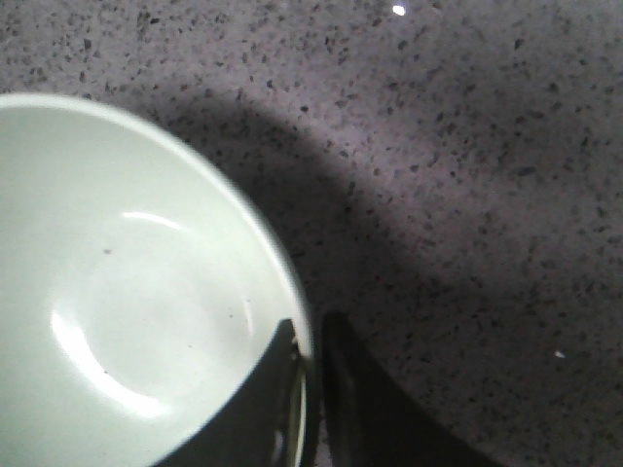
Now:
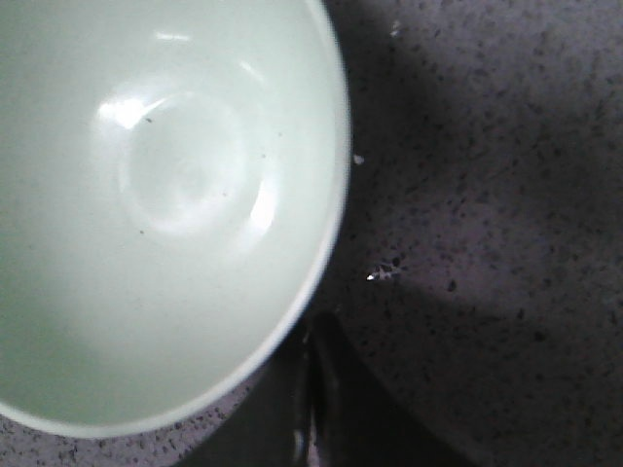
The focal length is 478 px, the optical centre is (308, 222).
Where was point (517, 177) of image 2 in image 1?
[457, 347]
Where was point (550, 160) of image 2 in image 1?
[487, 334]
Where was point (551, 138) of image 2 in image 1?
[489, 315]
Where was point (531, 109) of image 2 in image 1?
[473, 286]
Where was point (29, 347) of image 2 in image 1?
out of view
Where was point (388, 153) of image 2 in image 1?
[341, 311]
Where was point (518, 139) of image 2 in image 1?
[460, 313]
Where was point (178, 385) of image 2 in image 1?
out of view
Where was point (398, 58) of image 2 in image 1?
[352, 223]
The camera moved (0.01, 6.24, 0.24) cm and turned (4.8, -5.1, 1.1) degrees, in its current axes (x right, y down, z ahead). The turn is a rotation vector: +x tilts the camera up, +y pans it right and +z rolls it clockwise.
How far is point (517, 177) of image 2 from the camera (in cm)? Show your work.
Match in image 1: (457, 347)
Lens distortion: small
Without the rotation = (457, 347) rotated by (-4.8, 5.1, -1.1) degrees = (513, 392)
Shift in y = 392 - 177 = 215 px
Pixels from centre = 392 - 222 = 170 px
Depth = (focal length * move down - pixels from centre * move ahead) / shift = (478 * 6.24 - 170 * 0.24) / 215 = (2982.72 - 40.8) / 215 = 2941.92 / 215 = 13.7 cm
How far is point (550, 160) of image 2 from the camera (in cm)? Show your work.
Match in image 1: (487, 334)
Lens distortion: small
Without the rotation = (487, 334) rotated by (-4.8, 5.1, -1.1) degrees = (545, 378)
Shift in y = 378 - 160 = 218 px
Pixels from centre = 378 - 222 = 156 px
Depth = (focal length * move down - pixels from centre * move ahead) / shift = (478 * 6.24 - 156 * 0.24) / 218 = (2982.72 - 37.44) / 218 = 2945.28 / 218 = 13.5 cm
